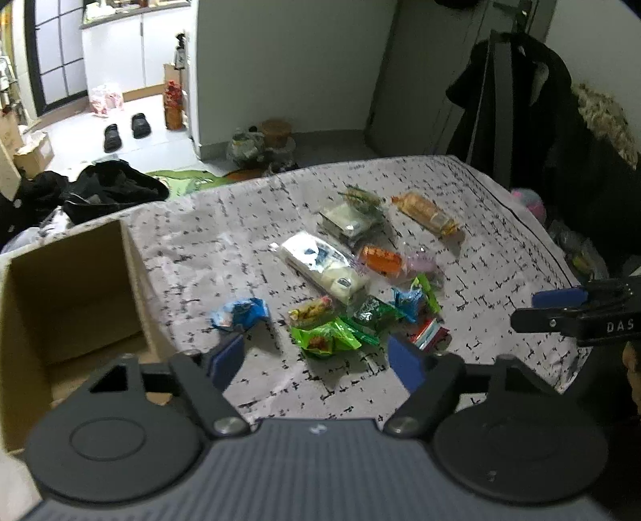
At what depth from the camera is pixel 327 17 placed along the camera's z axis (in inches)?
38.24

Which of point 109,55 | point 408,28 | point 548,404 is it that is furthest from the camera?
point 109,55

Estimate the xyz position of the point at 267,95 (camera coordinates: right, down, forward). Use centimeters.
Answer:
(-23.2, -78.0, 118.9)

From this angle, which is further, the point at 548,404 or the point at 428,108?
the point at 428,108

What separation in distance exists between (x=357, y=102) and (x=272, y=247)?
4.478ft

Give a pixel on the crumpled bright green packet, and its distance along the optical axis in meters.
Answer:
[325, 341], 0.276 meters

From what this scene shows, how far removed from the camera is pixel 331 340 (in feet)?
0.90

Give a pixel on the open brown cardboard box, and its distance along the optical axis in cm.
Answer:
[72, 289], 24.9 cm

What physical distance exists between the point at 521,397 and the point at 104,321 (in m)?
0.35

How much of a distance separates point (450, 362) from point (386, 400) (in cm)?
20.0

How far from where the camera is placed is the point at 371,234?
408 mm

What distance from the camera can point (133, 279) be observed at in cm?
20.7

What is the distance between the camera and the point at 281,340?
297 mm

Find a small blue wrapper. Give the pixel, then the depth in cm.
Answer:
(240,315), 28.4 cm

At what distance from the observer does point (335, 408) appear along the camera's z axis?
0.833 feet

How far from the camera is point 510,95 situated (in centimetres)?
42.0

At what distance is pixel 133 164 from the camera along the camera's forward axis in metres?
1.20

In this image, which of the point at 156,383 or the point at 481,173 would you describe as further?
the point at 481,173

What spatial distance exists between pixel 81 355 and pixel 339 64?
4.859 ft

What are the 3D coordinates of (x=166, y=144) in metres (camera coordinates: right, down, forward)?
(-0.796, -0.649, 1.335)
